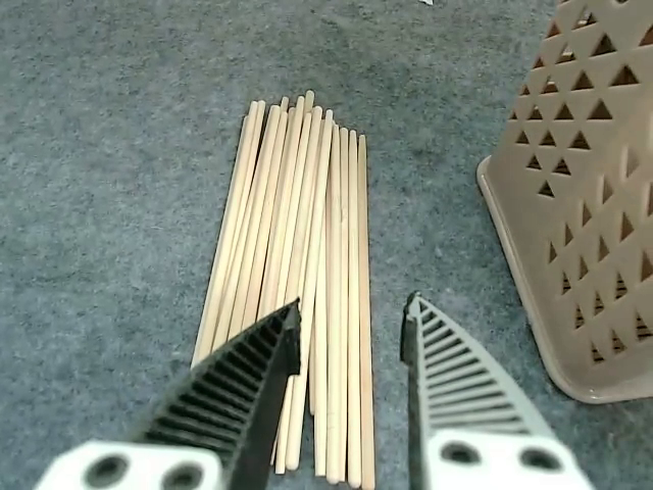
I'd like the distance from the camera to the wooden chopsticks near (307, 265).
23 cm
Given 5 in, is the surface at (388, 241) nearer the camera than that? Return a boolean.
false
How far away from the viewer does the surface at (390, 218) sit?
26 cm
